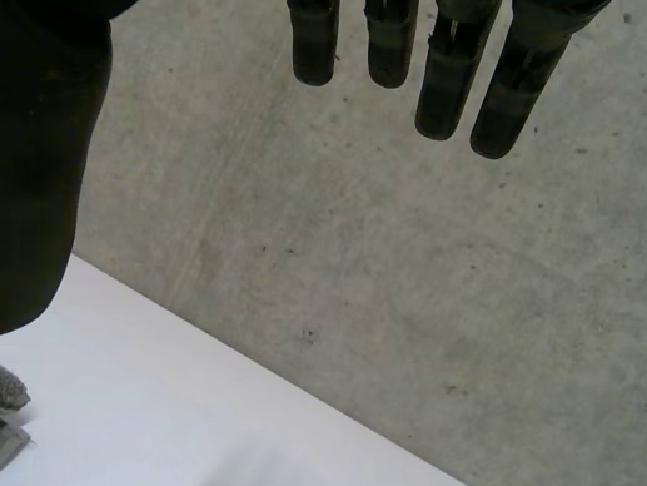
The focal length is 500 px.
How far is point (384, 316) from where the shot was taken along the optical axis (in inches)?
25.83

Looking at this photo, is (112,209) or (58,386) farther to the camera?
(112,209)

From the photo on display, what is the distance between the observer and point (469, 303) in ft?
2.084

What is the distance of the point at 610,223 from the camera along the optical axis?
59.9 cm

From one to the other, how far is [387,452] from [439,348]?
15.0cm

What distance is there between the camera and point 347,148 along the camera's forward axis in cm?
64.8

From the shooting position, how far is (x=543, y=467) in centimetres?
63.5

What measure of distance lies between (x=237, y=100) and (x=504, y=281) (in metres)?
0.421

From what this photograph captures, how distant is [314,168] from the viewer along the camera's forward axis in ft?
2.159

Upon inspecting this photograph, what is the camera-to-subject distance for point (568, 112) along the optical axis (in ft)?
1.961

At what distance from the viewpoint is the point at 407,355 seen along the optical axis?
0.654 meters

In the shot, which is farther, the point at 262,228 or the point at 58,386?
the point at 262,228

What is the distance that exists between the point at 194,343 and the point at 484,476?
422mm

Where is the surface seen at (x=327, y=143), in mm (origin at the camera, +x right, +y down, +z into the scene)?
(4, -130, 652)

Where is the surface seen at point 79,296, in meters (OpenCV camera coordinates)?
(-0.325, 0.071, 0.635)

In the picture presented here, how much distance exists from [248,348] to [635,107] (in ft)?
1.850

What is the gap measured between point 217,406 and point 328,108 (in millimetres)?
396

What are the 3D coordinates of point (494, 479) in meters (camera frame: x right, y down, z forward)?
(0.225, 0.310, 0.647)

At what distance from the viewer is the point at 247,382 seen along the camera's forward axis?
631 millimetres

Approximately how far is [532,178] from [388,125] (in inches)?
7.29
